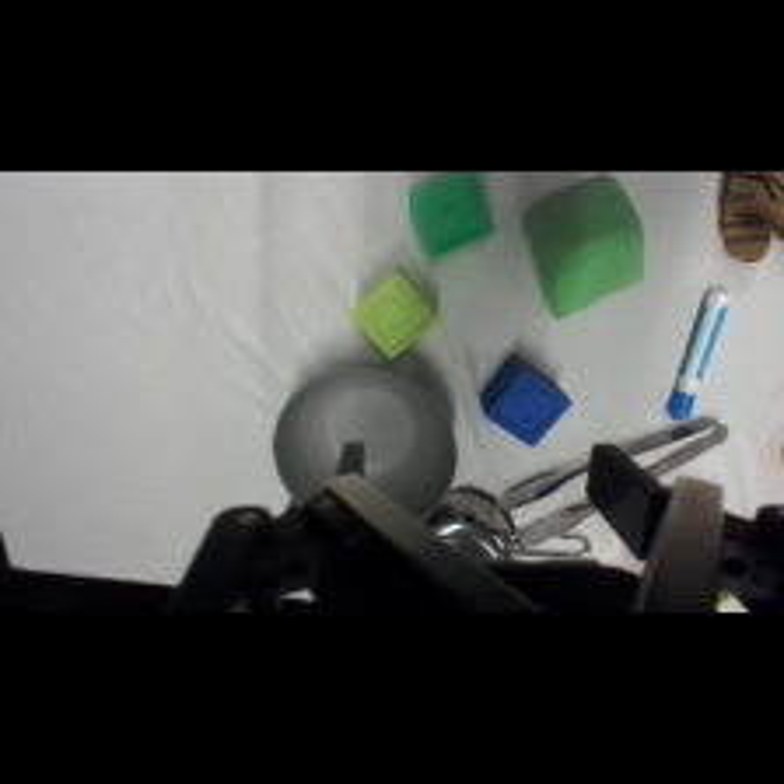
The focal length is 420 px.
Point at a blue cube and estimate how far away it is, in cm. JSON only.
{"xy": [526, 397], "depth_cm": 37.8}
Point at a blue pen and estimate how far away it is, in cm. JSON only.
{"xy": [701, 355], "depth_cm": 38.4}
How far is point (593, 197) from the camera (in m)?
0.346
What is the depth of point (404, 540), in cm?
8.5
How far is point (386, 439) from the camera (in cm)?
45.3
